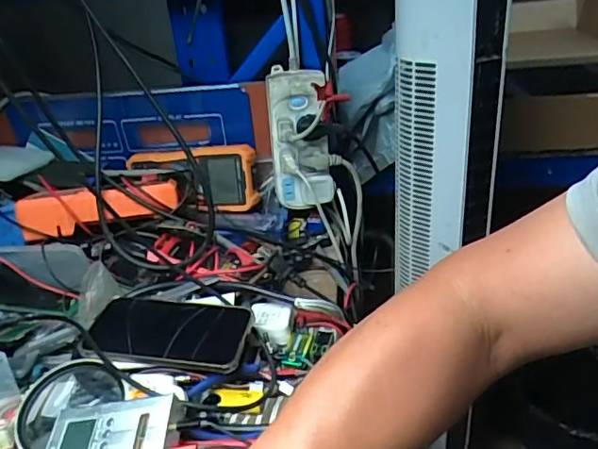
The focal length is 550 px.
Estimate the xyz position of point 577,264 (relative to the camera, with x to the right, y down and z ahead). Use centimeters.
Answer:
(15.9, 2.3, 31.4)

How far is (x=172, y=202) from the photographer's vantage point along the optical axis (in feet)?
2.100

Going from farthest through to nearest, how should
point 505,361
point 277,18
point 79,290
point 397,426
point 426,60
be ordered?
1. point 277,18
2. point 426,60
3. point 79,290
4. point 505,361
5. point 397,426

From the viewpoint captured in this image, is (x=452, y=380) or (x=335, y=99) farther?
(x=335, y=99)

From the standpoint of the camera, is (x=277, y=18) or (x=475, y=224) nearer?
(x=475, y=224)

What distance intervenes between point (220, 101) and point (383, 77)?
0.283m

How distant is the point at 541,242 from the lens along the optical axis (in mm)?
333

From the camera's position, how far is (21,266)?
616mm

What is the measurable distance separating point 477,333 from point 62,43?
0.695 meters

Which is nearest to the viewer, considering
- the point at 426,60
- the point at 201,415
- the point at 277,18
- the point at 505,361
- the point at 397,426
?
the point at 397,426

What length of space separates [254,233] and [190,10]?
0.295m

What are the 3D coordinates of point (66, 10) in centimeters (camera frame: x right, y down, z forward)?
(-27.9, -25.6, 66.2)

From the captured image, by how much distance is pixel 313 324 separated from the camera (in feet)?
2.034

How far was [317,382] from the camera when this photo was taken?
1.123 ft

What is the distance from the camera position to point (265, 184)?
77.1cm

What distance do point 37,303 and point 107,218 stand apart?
0.428 feet

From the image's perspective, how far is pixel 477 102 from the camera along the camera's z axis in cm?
64.6

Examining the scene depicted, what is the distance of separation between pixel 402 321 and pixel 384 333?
0.59 inches

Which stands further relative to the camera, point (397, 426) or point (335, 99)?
point (335, 99)

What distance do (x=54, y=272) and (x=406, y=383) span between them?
43.5cm

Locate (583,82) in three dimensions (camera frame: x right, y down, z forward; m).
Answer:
(0.485, -0.242, 0.942)

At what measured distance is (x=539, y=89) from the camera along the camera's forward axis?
2.945 ft

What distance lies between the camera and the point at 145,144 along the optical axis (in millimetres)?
756
